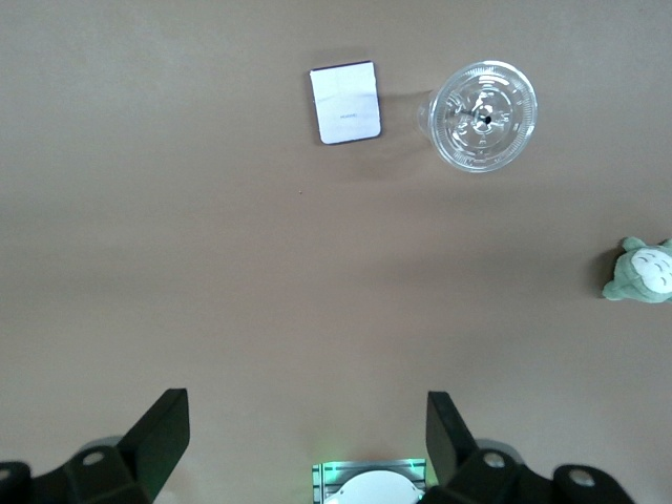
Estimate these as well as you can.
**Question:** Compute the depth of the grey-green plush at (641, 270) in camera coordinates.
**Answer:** 52.6 cm, roughly.

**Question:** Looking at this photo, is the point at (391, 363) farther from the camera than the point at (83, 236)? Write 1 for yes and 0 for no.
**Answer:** 1

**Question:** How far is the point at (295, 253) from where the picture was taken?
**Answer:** Maybe 55.3 cm.

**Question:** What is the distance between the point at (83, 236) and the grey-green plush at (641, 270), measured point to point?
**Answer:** Around 73.4 cm.

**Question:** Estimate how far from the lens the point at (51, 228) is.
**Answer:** I'd estimate 52.7 cm.

